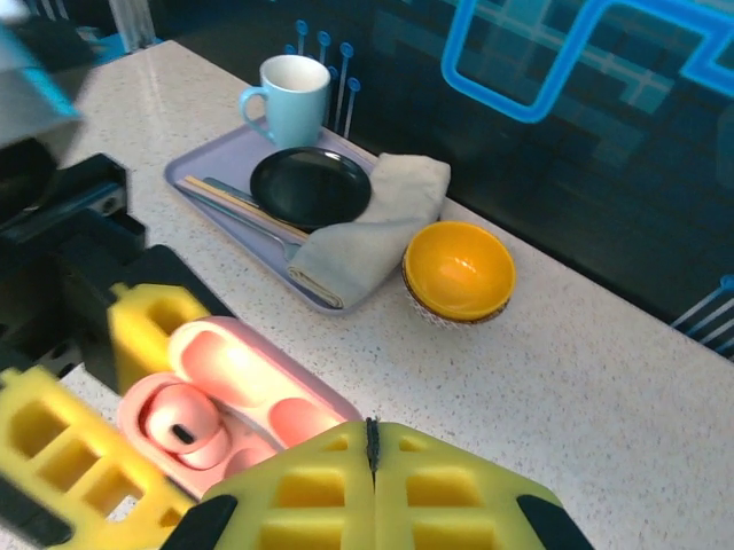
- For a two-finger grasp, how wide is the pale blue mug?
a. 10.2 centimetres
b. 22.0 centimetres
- a
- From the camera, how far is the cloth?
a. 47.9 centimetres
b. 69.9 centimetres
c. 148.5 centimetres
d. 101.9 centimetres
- a
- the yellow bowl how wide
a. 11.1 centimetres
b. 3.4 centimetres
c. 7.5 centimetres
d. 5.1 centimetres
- a
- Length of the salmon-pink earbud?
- 2.3 centimetres
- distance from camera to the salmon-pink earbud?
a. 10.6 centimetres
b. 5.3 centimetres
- a
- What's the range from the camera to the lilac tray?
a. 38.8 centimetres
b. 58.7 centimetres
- b
